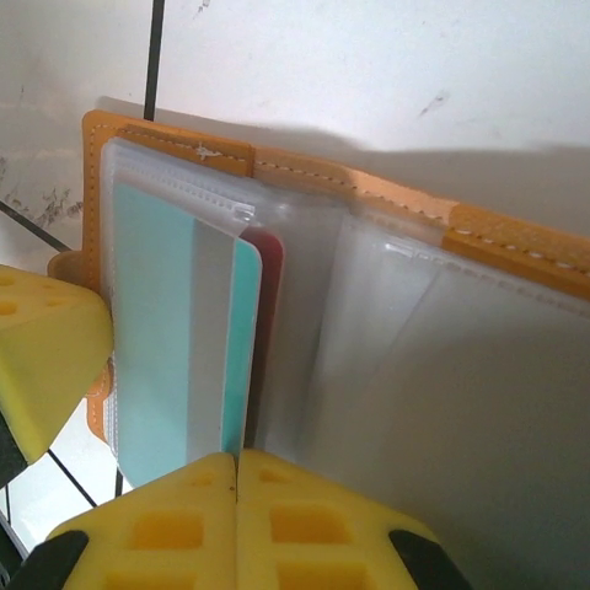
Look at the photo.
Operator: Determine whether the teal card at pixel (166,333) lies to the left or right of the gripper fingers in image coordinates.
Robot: Left.
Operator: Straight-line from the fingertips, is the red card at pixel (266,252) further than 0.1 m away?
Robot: No.
